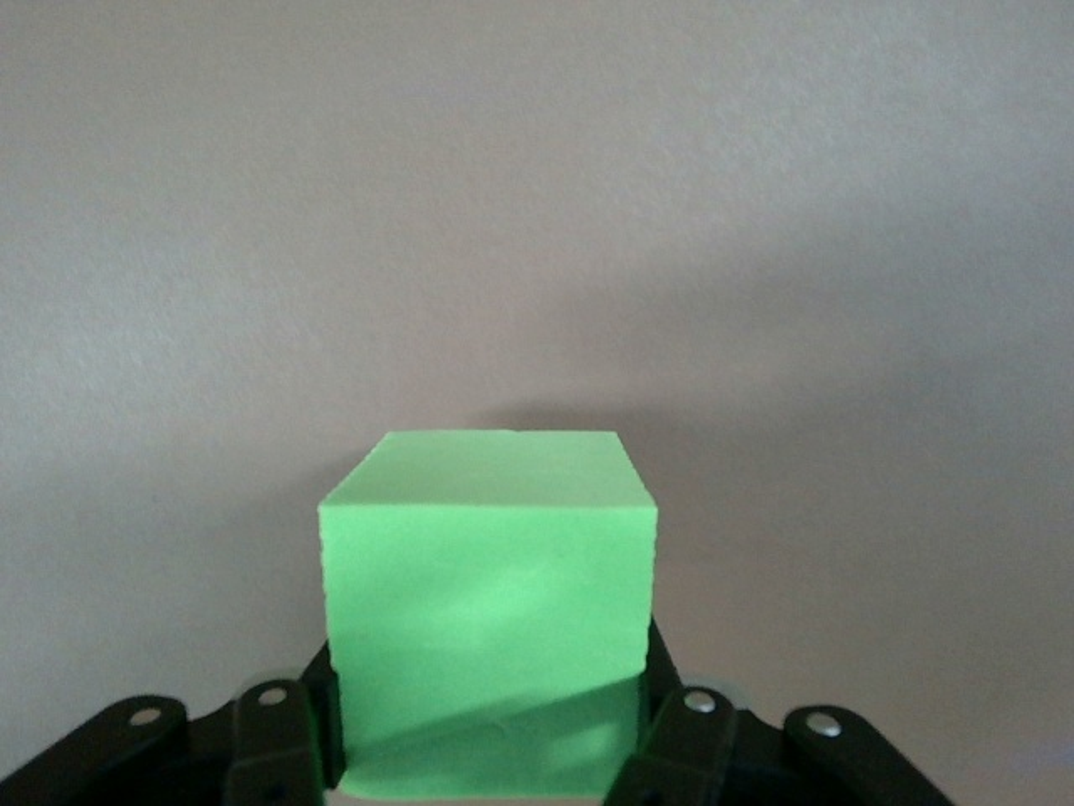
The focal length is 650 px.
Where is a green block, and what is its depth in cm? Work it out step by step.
Location: (487, 554)
Edge pixels: (328, 615), (650, 615)
Size in pixels = 650 − 328 = 322 px
Actual size ≈ 5.8 cm
Depth = focal length × actual size / size in pixels = 650 × 5.8 / 322 = 11.7 cm
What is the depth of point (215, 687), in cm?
22.6
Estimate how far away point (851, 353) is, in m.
0.22
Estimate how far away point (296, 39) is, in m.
0.20
